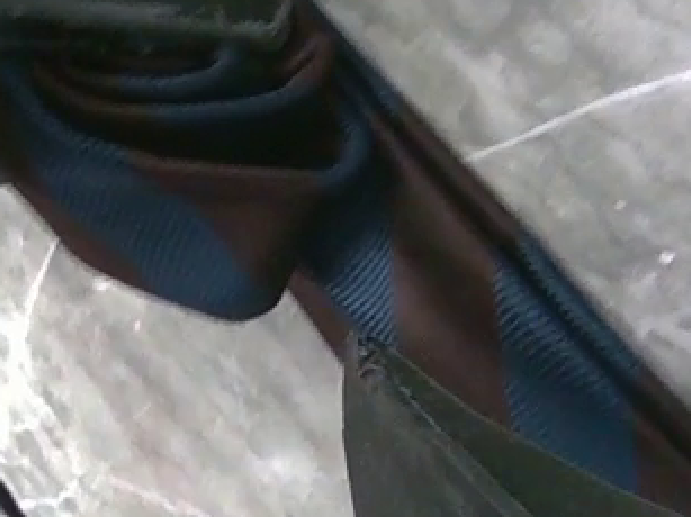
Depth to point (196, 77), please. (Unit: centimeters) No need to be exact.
15 centimeters.
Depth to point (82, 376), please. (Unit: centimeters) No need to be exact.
26 centimeters.
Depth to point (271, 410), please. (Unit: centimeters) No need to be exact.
22 centimeters.
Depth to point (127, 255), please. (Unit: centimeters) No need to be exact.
16 centimeters.
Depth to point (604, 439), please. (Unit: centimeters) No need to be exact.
17 centimeters.
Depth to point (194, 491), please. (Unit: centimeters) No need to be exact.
25 centimeters.
